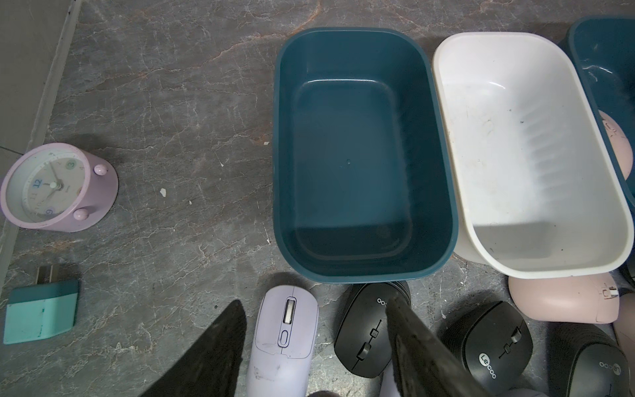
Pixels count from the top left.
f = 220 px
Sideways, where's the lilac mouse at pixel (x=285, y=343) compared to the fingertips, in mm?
Left: 28 mm.
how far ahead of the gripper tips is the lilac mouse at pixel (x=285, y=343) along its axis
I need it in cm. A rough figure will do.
6 cm.
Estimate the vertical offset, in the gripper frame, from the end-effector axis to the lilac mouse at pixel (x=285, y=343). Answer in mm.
Down: 114 mm.
